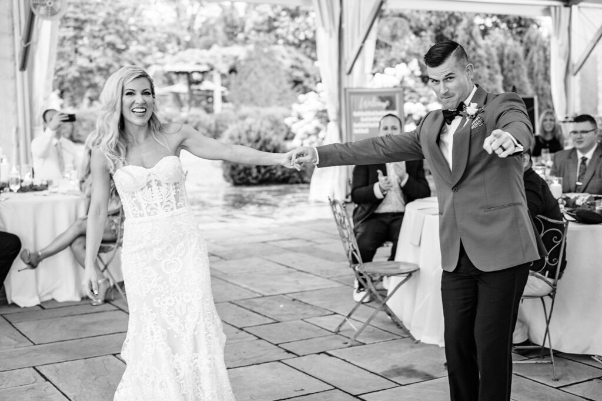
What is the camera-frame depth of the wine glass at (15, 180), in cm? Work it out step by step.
Opposite edges: (15, 165), (15, 192)
Actual span across the view: about 24.4 cm
Span in the image = 192 - 165 = 27 px
Focal length: about 720 px
Depth = focal length * actual span / span in the image = 720 * 24.4 / 27 = 650.7 cm
